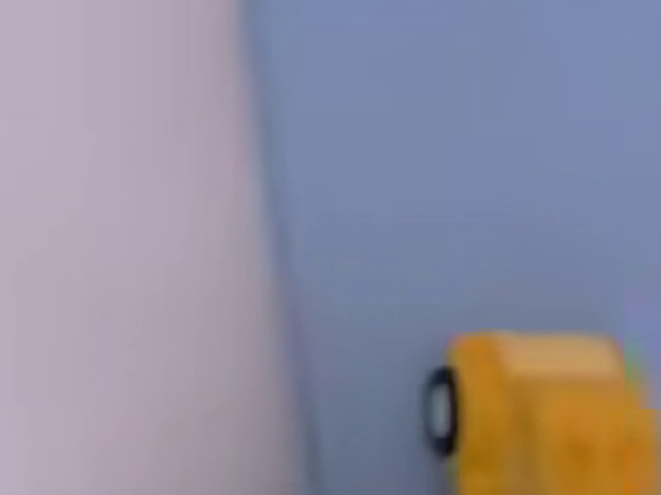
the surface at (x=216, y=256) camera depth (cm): 30.8
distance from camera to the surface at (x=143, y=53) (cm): 32.8
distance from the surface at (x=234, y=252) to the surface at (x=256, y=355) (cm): 3.7
